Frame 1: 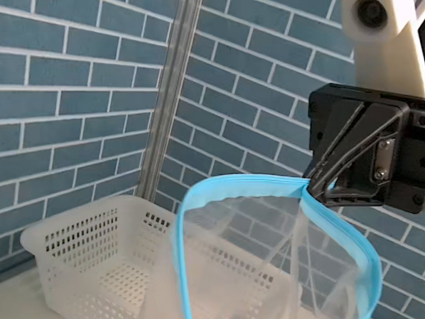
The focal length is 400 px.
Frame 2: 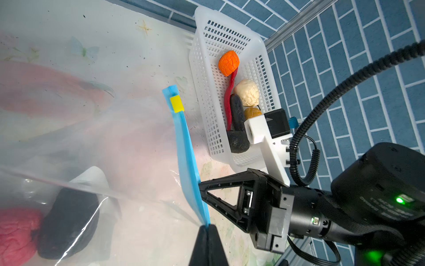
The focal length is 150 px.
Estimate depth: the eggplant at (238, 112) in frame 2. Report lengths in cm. 41.0 cm.
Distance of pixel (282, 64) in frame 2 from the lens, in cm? 61.7 cm.
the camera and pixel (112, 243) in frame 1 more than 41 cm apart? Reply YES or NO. YES.
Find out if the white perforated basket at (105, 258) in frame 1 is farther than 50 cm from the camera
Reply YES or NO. YES.
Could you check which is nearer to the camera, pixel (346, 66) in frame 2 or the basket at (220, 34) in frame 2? The basket at (220, 34) in frame 2.
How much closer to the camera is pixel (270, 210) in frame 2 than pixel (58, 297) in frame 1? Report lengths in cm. 37.4 cm.
